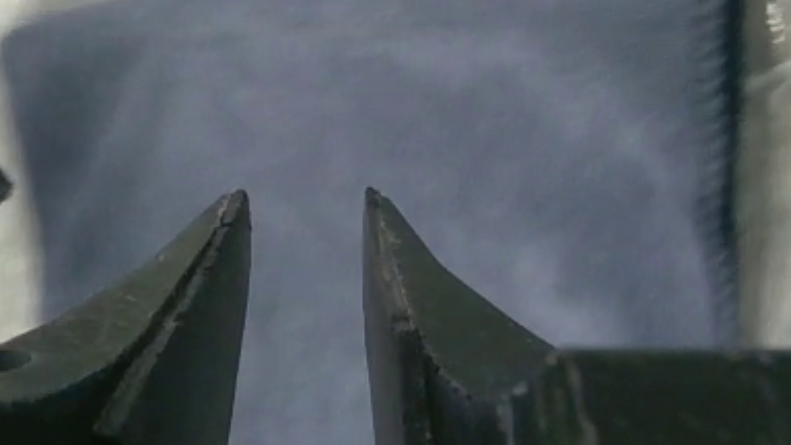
The along-axis distance from the fingertips to the cloth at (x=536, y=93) works out to 61 mm.
The arm's lateral step to align the jaws with the cloth is 59 mm to the right.
